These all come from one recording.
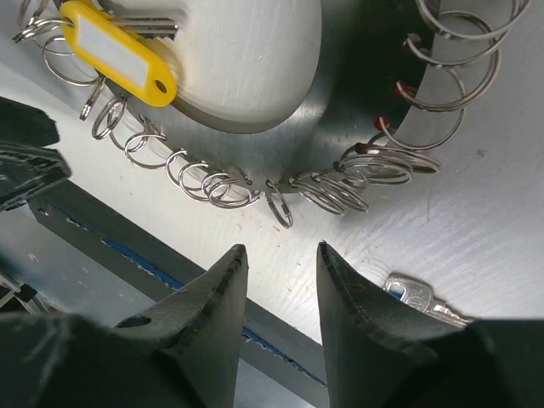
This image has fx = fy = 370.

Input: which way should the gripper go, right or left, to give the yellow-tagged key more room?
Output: right
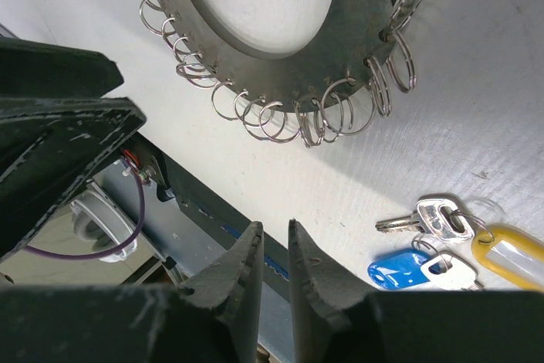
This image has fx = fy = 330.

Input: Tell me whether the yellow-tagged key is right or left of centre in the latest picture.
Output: right
